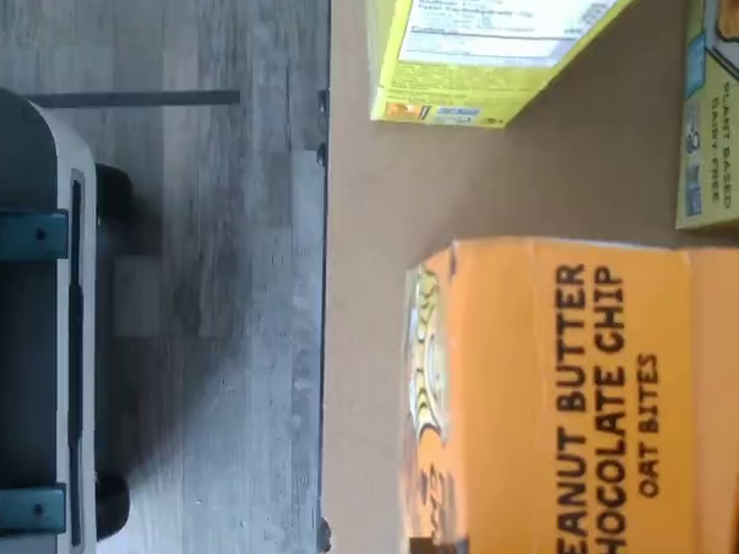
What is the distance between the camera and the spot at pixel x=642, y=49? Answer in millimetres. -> 266 mm
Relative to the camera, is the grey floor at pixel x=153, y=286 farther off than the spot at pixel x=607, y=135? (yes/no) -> yes
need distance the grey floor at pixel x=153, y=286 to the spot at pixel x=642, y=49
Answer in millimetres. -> 829 mm
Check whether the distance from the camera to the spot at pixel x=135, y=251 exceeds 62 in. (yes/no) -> no
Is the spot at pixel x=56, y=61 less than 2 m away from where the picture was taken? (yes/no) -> yes
